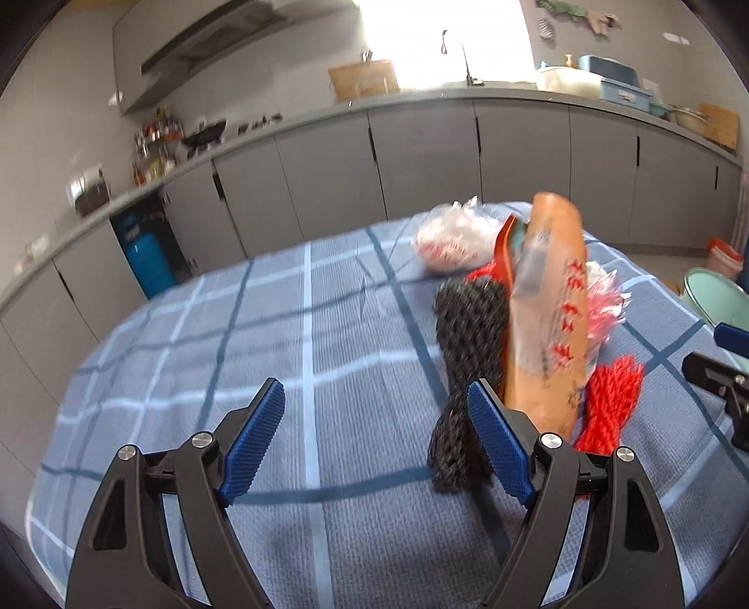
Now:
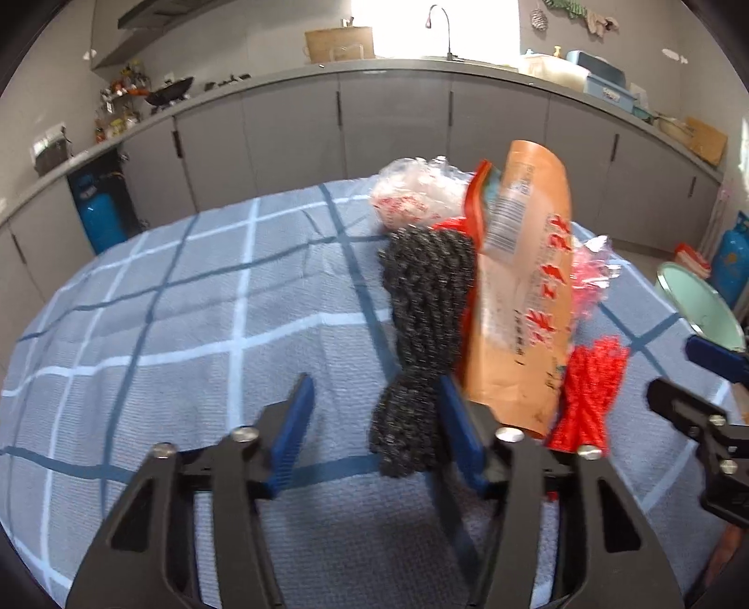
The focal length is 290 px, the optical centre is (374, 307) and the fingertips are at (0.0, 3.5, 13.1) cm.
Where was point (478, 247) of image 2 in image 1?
[508, 292]
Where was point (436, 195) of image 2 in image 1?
[473, 236]
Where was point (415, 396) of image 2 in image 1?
[459, 418]
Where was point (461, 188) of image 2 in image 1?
[493, 230]
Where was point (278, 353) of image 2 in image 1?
[345, 388]
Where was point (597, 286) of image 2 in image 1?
[612, 314]
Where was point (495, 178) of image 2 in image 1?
[520, 226]
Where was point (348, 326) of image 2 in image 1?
[404, 362]
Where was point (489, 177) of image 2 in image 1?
[515, 227]
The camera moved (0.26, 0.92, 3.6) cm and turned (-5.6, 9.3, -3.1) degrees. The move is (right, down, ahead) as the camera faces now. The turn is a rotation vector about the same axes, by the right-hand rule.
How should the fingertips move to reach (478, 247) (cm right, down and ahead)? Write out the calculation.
Match in image 1: (508, 292)
Lens distortion: too large to triangulate
Estimated depth ≈ 13.8 cm
Right of the camera ≈ 5.2 cm
Down from the camera ≈ -3.1 cm
Offset = (right, down, depth) − fingertips = (5.2, -3.1, 13.8) − (0.0, 3.5, 13.1) = (5.2, -6.6, 0.7) cm
Between the fingers? no
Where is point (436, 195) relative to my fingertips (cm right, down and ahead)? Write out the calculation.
Match in image 1: (473, 236)
Lens distortion: too large to triangulate
Estimated depth ≈ 27.3 cm
Right of the camera ≈ 6.3 cm
Down from the camera ≈ -11.4 cm
Offset = (right, down, depth) − fingertips = (6.3, -11.4, 27.3) − (0.0, 3.5, 13.1) = (6.3, -14.9, 14.2) cm
Between the fingers? no
